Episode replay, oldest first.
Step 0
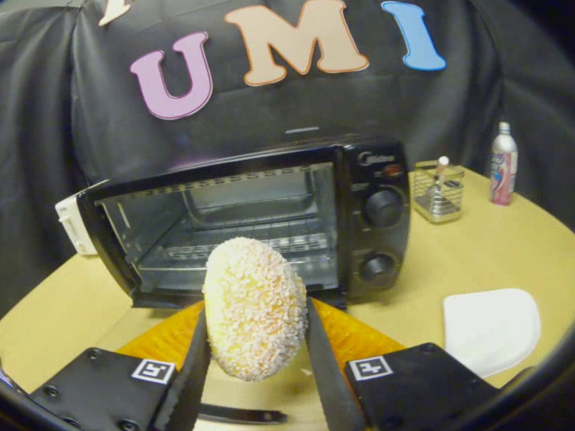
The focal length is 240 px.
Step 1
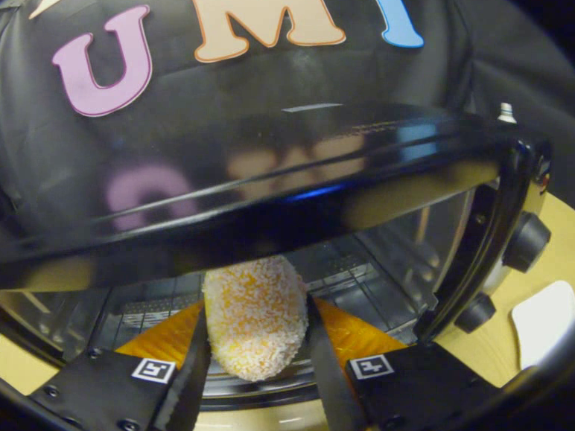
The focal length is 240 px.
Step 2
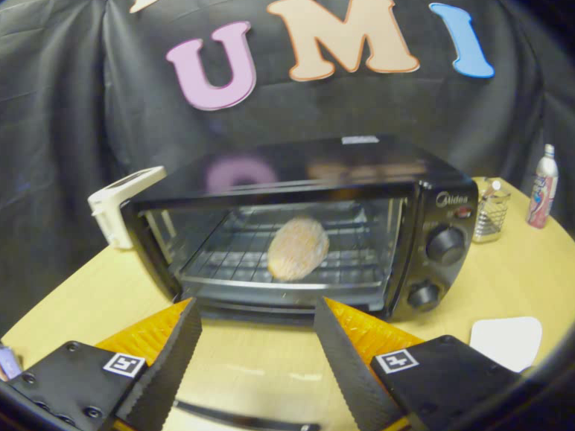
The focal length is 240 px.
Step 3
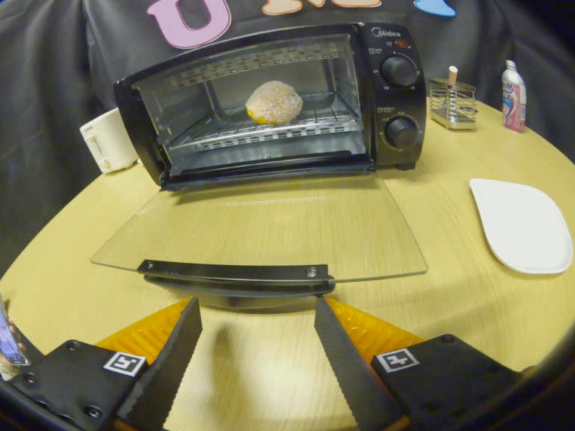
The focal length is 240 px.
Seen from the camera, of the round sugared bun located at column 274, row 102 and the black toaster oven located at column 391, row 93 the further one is the round sugared bun.
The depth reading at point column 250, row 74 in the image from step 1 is seventeen inches.
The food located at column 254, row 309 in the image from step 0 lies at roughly four inches from the camera.
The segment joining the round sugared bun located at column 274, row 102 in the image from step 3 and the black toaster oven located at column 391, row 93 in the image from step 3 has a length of five inches.
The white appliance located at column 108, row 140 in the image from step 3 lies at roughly seventeen inches from the camera.
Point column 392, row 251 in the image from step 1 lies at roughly seven inches from the camera.
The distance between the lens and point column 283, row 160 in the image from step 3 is ten inches.
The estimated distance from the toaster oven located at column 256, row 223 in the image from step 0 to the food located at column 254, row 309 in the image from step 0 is twelve inches.
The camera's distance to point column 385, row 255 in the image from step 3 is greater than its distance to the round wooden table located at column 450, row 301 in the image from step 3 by two inches.
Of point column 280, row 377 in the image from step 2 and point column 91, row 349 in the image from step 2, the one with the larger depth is point column 280, row 377 in the image from step 2.
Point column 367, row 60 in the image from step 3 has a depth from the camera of seven inches.
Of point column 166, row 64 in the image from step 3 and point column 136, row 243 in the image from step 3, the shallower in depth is point column 166, row 64 in the image from step 3.
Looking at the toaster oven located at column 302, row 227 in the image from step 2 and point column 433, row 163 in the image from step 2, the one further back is the toaster oven located at column 302, row 227 in the image from step 2.
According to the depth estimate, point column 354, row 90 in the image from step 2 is twenty-one inches from the camera.
